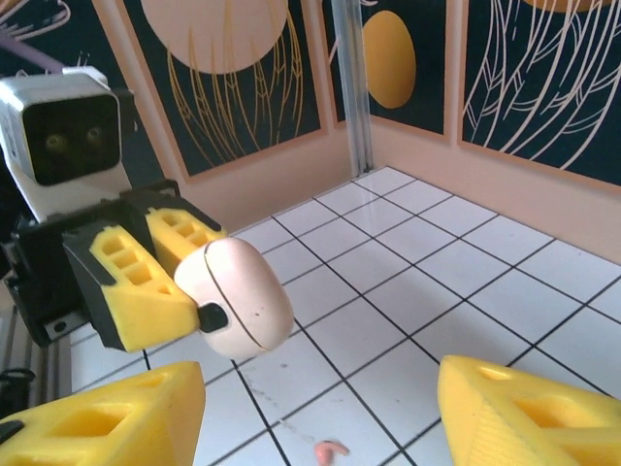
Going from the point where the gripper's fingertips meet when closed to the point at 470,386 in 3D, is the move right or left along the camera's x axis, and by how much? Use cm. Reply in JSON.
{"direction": "right", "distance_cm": 2.9}

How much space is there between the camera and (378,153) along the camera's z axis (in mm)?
898

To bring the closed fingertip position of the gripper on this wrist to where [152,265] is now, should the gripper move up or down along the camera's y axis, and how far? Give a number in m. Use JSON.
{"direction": "up", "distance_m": 0.022}

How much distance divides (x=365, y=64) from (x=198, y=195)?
444 mm

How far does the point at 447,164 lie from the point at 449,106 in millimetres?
110

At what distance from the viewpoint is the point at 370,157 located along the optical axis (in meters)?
0.925

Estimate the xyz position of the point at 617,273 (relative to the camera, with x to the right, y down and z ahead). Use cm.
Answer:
(41.2, 4.8, 50.8)

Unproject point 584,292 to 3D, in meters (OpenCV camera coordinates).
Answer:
(0.355, 0.072, 0.490)

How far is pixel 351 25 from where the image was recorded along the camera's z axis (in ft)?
2.516

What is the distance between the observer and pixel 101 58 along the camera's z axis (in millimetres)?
601

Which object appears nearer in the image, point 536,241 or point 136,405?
point 136,405

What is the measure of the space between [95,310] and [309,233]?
556 millimetres

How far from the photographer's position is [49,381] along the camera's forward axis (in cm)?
51.2

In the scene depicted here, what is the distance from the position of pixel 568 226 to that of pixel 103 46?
2.500 ft

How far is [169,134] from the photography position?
70.1 centimetres

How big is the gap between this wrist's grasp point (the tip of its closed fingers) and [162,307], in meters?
0.088

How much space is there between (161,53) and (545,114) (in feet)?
1.983

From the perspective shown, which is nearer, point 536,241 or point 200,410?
point 200,410

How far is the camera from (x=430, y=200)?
73.6 centimetres

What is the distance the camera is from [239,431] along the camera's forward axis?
41.9 centimetres

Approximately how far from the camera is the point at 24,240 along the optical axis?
0.174 m

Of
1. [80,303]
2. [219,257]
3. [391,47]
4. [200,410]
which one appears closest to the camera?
[200,410]

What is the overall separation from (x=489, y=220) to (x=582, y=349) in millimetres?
273

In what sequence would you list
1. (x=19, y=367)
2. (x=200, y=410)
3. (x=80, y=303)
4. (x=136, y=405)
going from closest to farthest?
1. (x=136, y=405)
2. (x=200, y=410)
3. (x=80, y=303)
4. (x=19, y=367)

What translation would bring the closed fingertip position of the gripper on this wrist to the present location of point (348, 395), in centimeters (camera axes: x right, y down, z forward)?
(4.2, 14.5, 33.9)

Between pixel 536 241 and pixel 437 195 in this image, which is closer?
pixel 536 241

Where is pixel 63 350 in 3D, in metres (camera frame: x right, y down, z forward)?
(-0.367, 0.169, 0.565)
